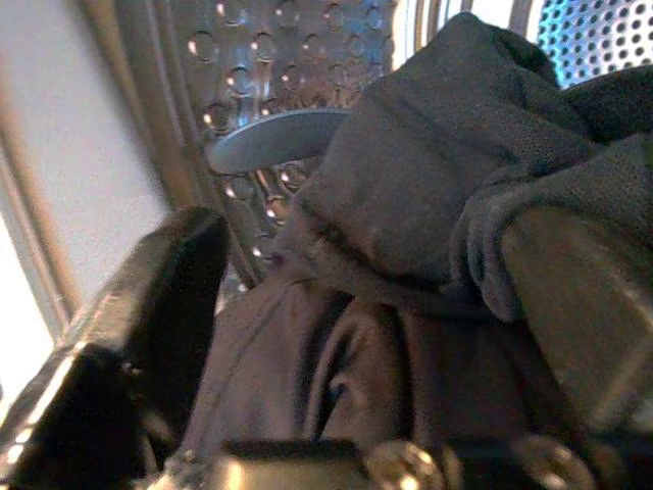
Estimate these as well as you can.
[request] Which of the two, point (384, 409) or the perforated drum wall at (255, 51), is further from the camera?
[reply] The perforated drum wall at (255, 51), by depth.
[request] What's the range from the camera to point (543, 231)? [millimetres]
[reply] 78 millimetres or so.
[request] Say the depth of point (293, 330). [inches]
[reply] Depth: 5.2 inches.
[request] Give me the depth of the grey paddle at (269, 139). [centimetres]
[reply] Approximately 31.3 centimetres.
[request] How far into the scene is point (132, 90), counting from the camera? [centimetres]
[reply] The camera is 24.2 centimetres from point (132, 90).
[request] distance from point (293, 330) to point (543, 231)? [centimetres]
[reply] 8.0 centimetres or so.
